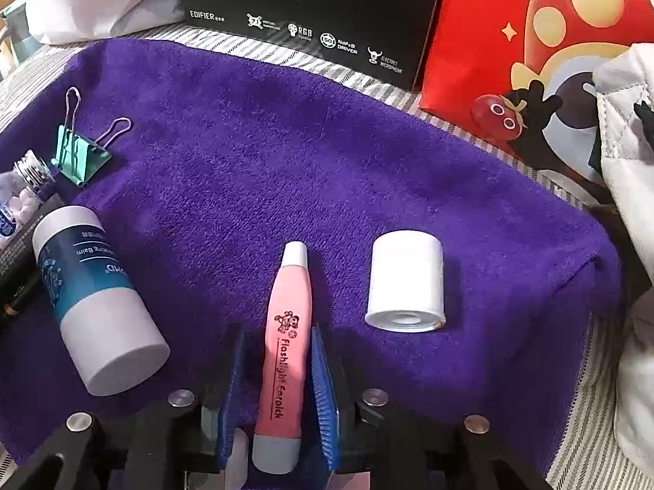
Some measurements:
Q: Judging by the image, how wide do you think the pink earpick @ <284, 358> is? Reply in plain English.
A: 1.5 centimetres
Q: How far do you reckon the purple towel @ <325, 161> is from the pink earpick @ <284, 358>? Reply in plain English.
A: roughly 9.4 centimetres
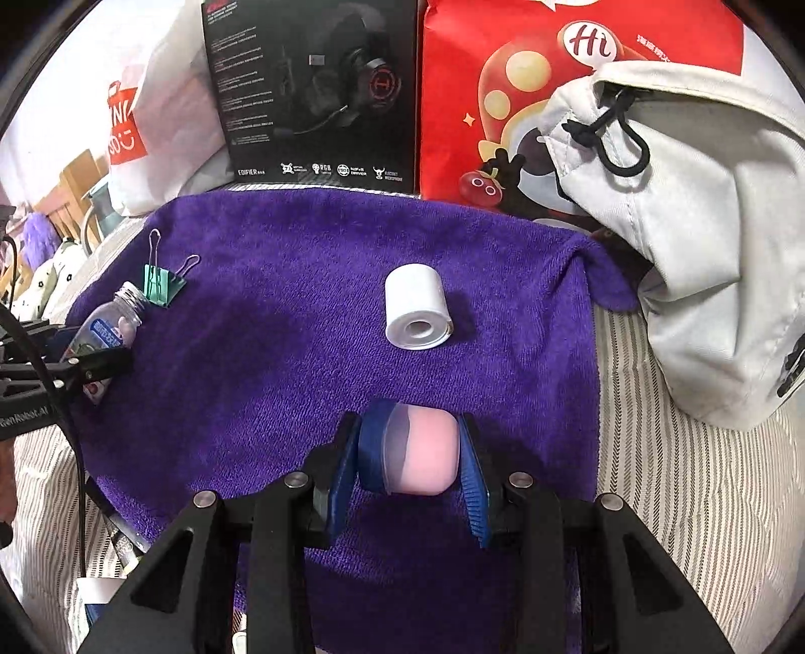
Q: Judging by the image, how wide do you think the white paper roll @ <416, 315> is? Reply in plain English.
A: 2.7 centimetres
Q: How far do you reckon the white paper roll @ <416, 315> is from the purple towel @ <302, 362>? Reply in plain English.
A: roughly 6.0 centimetres
